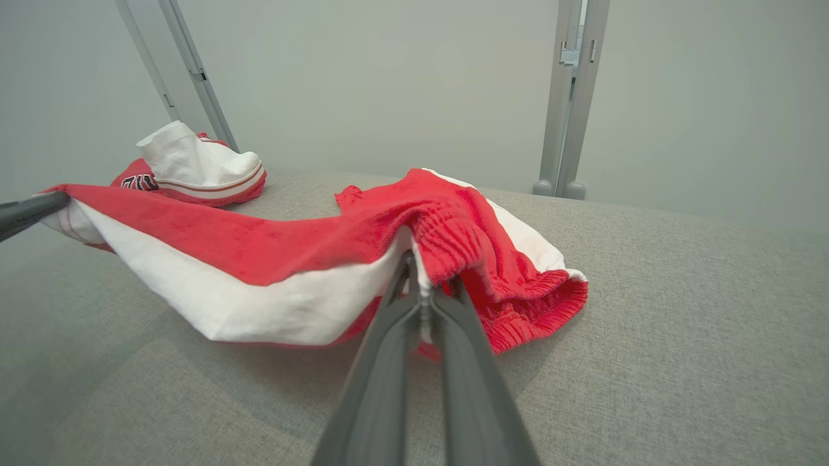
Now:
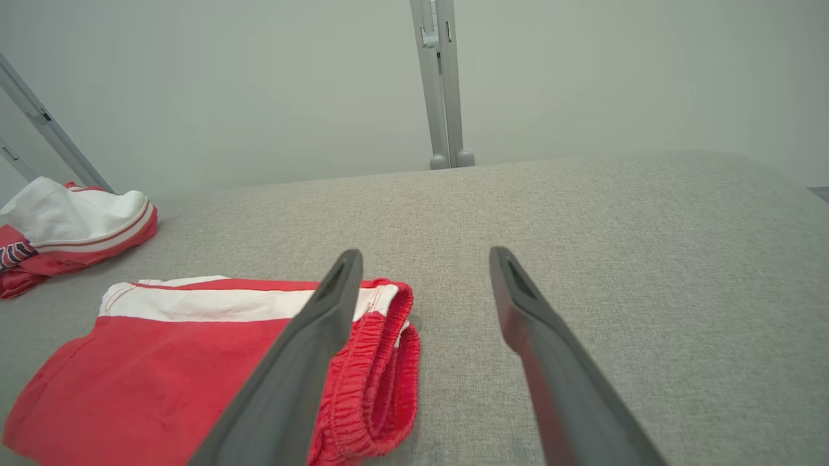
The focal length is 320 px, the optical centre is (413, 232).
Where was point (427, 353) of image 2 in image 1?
moved
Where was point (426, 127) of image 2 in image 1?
[539, 149]
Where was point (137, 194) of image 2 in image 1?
[253, 156]
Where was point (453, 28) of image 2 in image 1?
[599, 47]
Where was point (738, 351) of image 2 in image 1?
out of view
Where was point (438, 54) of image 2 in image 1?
[573, 78]
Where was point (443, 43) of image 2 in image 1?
[583, 64]
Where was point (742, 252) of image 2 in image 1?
out of view
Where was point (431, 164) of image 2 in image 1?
[534, 189]
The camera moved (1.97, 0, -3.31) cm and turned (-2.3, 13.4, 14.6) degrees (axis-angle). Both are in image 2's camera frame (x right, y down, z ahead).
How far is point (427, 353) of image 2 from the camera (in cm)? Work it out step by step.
In image 1: it moved, so can't triangulate
Depth by eye: about 22.9 cm
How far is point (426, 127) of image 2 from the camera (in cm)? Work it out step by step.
In image 1: (539, 149)
Lens distortion: small
Without the rotation = (539, 149) rotated by (2.3, -13.4, -14.6) degrees = (435, 121)
Disparity in x = 435 - 426 = 9 px, too small to triangulate
Depth by eye: about 71.4 cm
